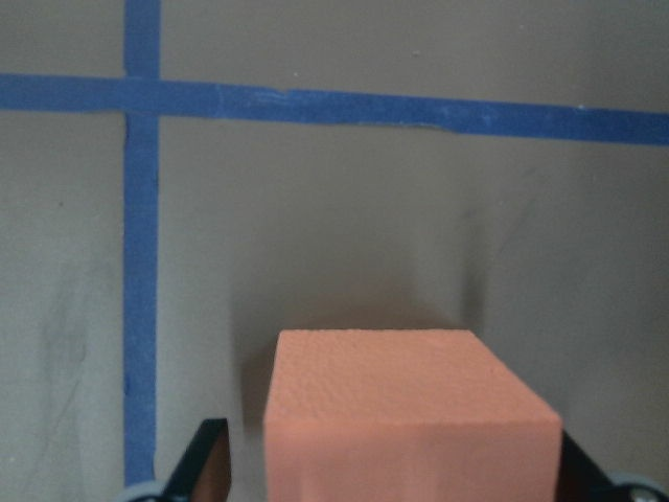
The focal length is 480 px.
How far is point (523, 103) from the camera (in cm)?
14.4
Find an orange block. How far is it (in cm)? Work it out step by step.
Pixel: (405, 415)
Edges: (264, 415), (557, 415)
Size in pixels = 557 - 264 = 293 px
Physical size ~ 6.2 cm
Depth = focal length * physical size / size in pixels = 480 * 6.2 / 293 = 10.2 cm
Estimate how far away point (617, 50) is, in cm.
14.3
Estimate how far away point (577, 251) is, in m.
0.152
